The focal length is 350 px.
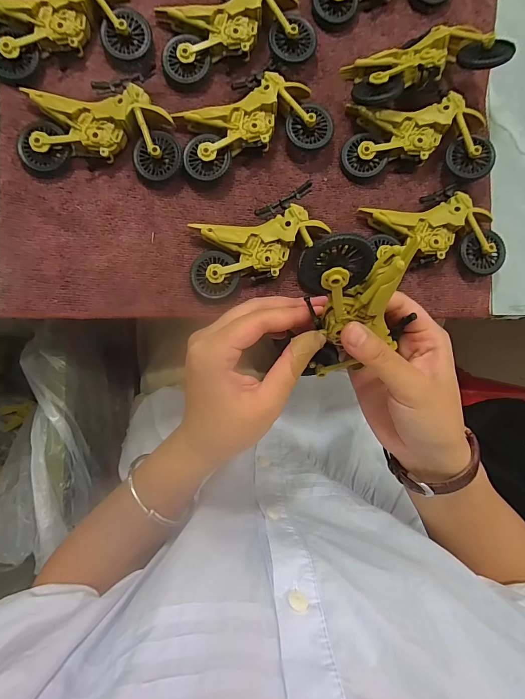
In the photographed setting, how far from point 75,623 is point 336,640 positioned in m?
0.136

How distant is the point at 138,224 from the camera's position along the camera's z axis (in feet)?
0.904

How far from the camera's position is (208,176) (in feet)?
0.911

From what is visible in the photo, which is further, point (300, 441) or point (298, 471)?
point (300, 441)

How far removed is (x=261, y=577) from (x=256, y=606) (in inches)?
0.71

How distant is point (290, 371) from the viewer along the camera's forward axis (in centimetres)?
20.8

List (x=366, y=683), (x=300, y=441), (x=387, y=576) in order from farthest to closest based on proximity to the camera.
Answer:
1. (x=300, y=441)
2. (x=387, y=576)
3. (x=366, y=683)

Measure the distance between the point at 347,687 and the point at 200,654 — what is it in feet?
0.227

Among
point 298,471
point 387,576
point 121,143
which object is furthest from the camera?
point 298,471

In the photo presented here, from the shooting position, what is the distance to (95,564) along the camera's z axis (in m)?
0.241

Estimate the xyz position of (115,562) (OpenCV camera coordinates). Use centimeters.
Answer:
(-10.0, 14.5, 23.7)

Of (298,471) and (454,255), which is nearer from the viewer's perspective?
(454,255)

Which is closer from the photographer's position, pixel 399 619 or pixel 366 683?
pixel 366 683

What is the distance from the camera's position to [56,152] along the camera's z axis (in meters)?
0.264

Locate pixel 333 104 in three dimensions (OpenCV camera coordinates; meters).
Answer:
(0.058, -0.199, 0.287)

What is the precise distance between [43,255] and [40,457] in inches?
8.48

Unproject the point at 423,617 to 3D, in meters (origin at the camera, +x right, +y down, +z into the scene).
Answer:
(0.086, 0.143, 0.184)

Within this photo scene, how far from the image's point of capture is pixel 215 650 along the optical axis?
0.533 feet

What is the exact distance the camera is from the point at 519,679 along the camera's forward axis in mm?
160

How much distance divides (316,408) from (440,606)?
252 mm

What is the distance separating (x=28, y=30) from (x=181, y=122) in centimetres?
12.5

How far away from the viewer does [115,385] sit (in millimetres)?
474

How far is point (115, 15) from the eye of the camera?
0.258 meters
